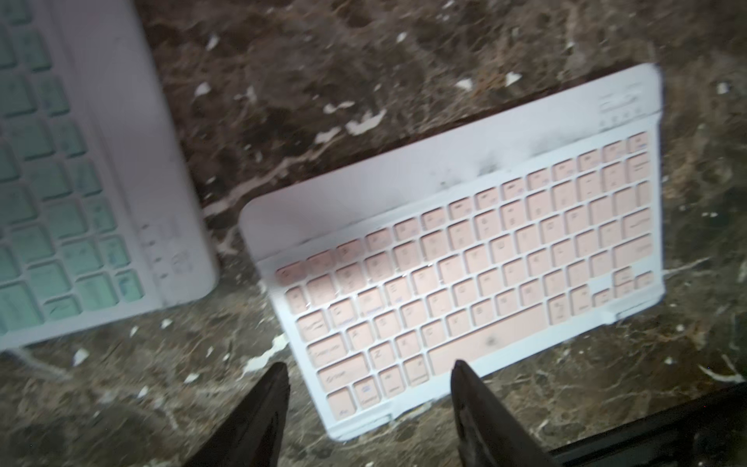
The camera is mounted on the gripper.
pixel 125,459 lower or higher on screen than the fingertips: lower
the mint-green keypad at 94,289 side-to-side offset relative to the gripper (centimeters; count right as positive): -13.4
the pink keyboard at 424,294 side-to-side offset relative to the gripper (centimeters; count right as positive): 3.5
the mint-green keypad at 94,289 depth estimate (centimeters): 12.9
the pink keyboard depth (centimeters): 16.2
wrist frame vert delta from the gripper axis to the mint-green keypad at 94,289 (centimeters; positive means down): -0.4
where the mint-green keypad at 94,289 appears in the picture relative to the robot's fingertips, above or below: above
